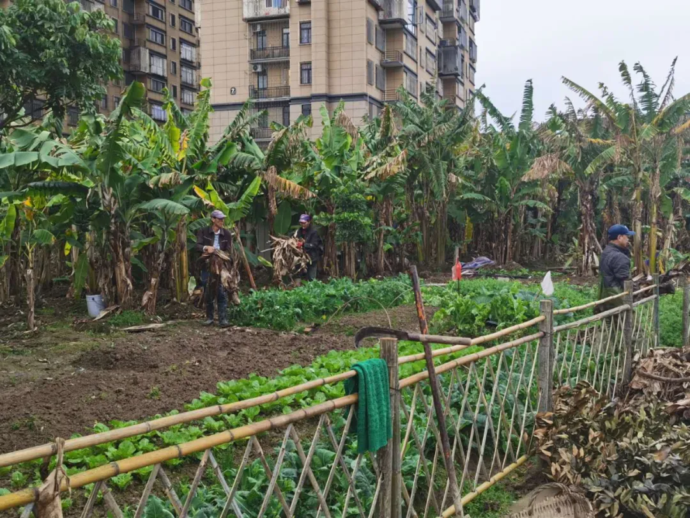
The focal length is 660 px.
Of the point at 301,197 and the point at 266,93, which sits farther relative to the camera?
the point at 266,93

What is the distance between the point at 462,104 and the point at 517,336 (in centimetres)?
5363

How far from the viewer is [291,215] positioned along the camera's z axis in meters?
16.8

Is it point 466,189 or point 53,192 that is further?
point 466,189

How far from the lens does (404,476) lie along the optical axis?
465 cm

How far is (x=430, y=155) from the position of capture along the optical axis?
66.3ft

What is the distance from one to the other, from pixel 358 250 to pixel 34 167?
30.0 ft

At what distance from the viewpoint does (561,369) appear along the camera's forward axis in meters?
5.88

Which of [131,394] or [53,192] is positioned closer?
[131,394]

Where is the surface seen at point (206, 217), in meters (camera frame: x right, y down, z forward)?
(-2.87, -0.85, 13.62)

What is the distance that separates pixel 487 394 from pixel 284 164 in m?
10.7

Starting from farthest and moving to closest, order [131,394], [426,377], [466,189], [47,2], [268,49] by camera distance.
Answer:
[268,49] → [466,189] → [47,2] → [131,394] → [426,377]

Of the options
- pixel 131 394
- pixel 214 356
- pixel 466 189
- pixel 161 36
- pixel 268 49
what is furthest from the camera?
pixel 161 36

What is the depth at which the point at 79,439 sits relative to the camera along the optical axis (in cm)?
226

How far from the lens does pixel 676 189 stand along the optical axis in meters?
20.6

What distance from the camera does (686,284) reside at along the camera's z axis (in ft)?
29.7

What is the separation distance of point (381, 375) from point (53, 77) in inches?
554

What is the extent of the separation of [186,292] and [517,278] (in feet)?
31.5

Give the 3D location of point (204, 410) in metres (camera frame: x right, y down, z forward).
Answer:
(-0.58, 0.62, 2.71)

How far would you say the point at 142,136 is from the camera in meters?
13.0

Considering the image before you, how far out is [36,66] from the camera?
47.5ft

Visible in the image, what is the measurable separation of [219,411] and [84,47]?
14.0 metres

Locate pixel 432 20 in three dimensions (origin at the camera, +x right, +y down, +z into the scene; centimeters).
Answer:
(637, -1744, 4800)
